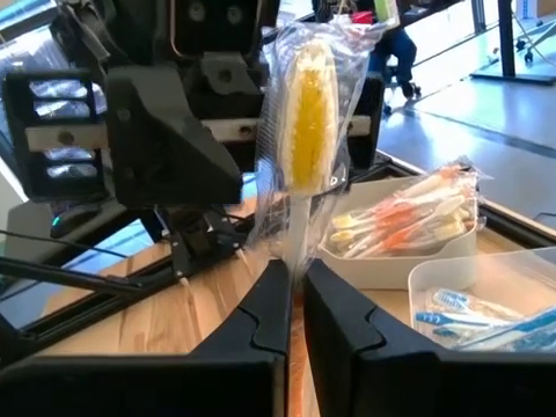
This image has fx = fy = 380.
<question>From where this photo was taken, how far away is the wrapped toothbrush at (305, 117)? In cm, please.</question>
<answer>7.9 centimetres</answer>
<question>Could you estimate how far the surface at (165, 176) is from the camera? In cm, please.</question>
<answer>15.5 centimetres</answer>
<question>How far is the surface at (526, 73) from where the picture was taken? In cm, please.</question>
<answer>289.4 centimetres</answer>
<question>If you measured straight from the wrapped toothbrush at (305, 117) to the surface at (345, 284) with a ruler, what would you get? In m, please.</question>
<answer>0.039 metres</answer>
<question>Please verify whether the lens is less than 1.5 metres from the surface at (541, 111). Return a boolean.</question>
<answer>false</answer>
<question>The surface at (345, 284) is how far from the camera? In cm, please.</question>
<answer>8.7 centimetres</answer>
